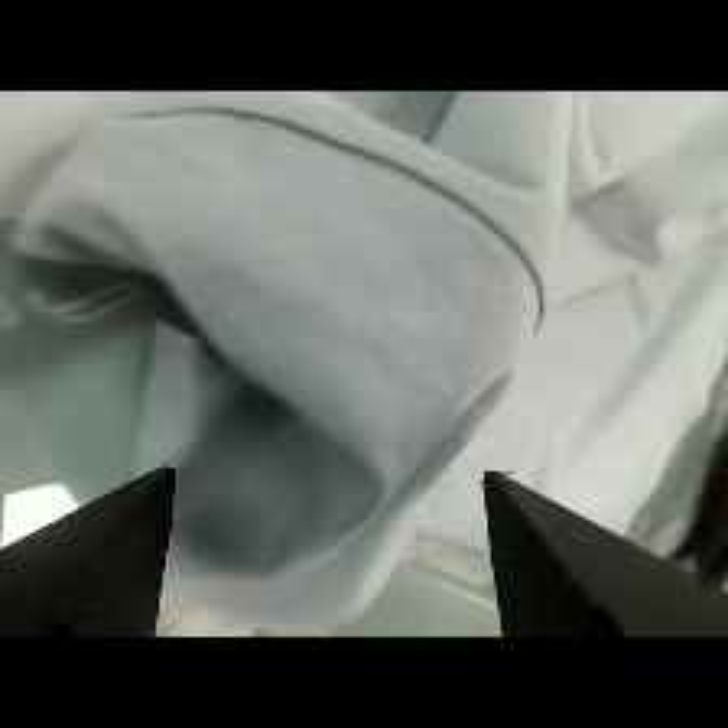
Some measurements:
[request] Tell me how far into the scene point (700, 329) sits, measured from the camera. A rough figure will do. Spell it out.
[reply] fifty-two centimetres
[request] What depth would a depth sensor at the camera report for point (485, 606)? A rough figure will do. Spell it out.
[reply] forty-three centimetres
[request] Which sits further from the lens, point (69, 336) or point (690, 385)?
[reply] point (690, 385)
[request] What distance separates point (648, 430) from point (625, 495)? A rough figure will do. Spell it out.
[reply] five centimetres
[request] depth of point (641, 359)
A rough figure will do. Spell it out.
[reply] forty-seven centimetres
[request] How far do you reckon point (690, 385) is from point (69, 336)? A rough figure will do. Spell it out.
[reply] forty-nine centimetres
